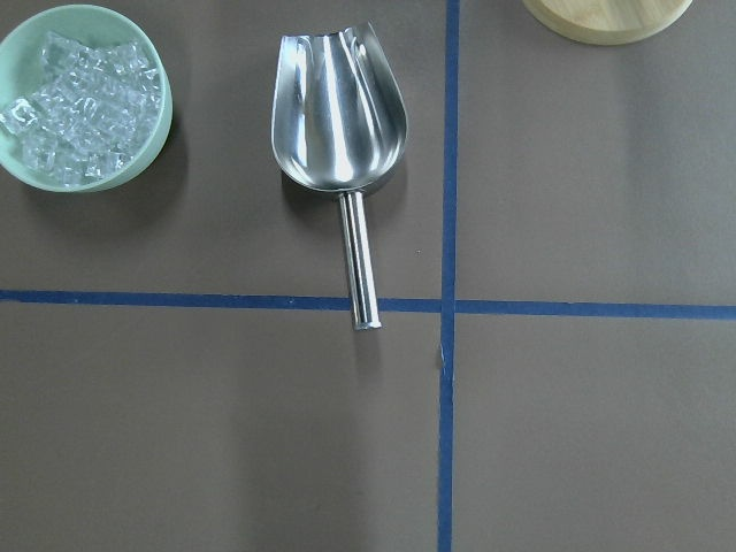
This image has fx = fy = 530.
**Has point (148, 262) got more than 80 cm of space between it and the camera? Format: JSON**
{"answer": false}

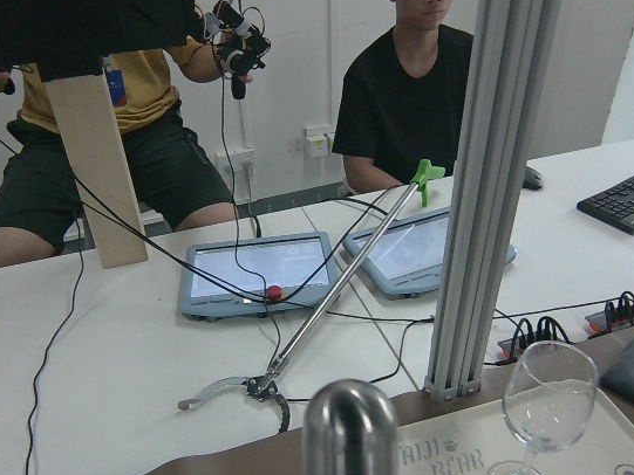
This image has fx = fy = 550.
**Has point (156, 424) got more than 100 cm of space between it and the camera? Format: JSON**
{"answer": false}

